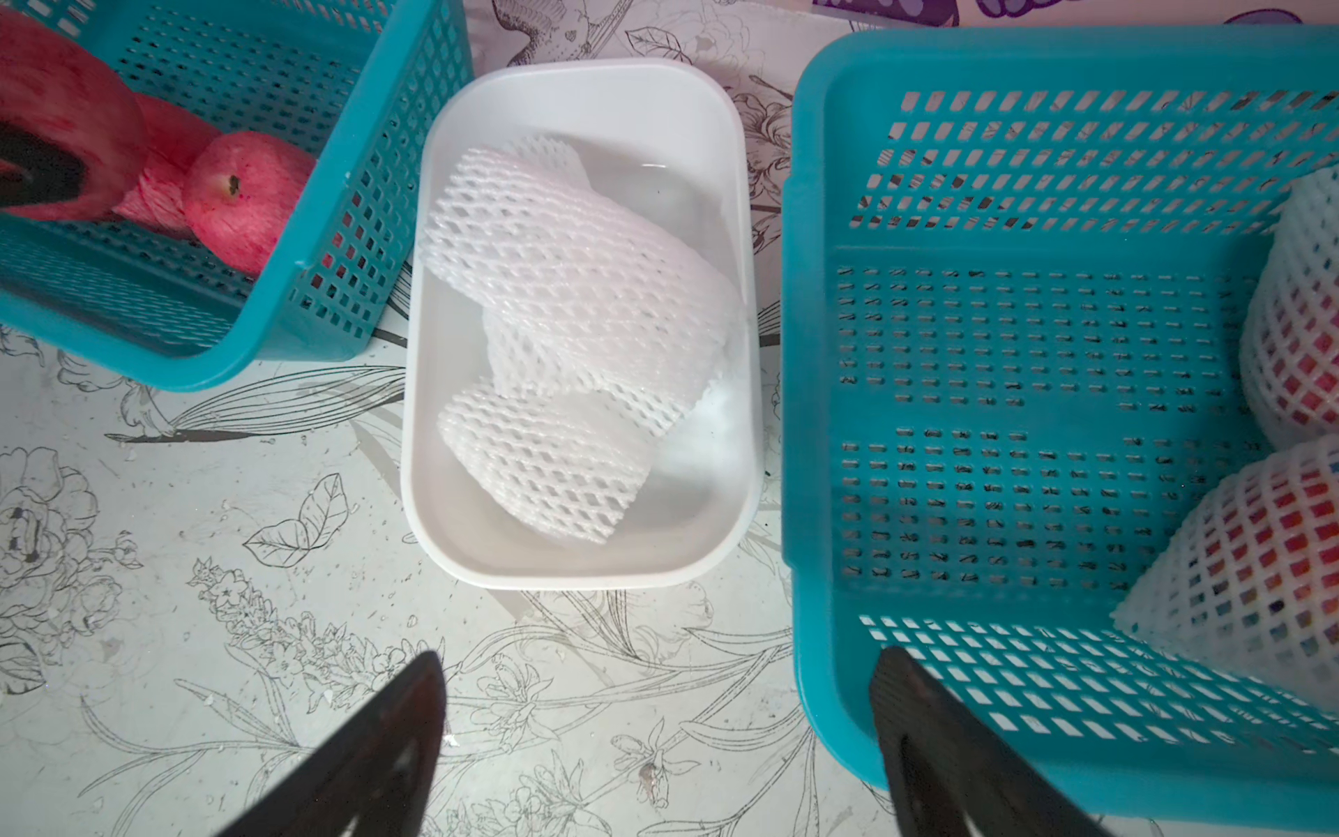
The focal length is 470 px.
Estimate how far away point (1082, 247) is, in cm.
27.3
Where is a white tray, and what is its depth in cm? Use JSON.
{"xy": [648, 120], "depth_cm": 26.7}
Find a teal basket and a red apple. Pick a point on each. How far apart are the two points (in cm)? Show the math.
Teal basket: pixel (1039, 187), depth ≈ 24.1 cm
Red apple: pixel (248, 176), depth ≈ 23.4 cm
Gap across the image ≈ 39.9 cm
Depth gap = 24.1 - 23.4 = 0.7 cm
Total distance = sqrt(gap across the image^2 + depth gap^2) = sqrt(39.9^2 + 0.7^2) = 39.9 cm
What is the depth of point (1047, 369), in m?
0.267
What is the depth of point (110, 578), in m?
0.278
